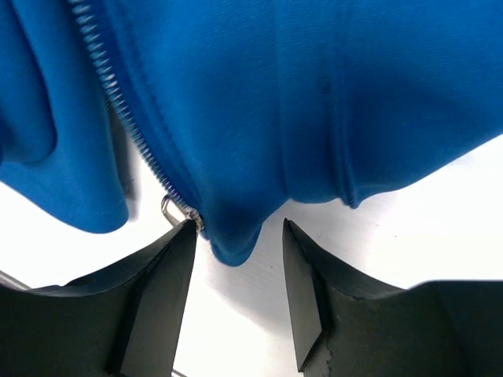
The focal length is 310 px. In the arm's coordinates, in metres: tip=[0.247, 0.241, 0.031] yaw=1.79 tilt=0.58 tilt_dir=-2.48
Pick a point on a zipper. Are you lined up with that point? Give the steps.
Zipper: pixel (119, 103)
Going straight down, the gripper lands at: (237, 227)
Gap right in the picture: about -0.035 m
Gap up in the picture: about 0.059 m
Picture right, in the arm's axes = (cos(yaw), sin(yaw)) = (cos(1.79), sin(1.79)) = (-0.217, 0.976)
Picture up, in the arm's axes = (-sin(yaw), cos(yaw)) = (-0.976, -0.217)
Move = gap right * picture right + gap up * picture up = -0.035 * (-0.217, 0.976) + 0.059 * (-0.976, -0.217) = (-0.050, -0.047) m
Goal = tip + move = (0.247, 0.241) + (-0.050, -0.047) = (0.197, 0.194) m
Distance to move = sqrt((-0.050)^2 + (-0.047)^2) = 0.069 m
Lined up (within 0.02 m)? 0.069 >= 0.02, so no
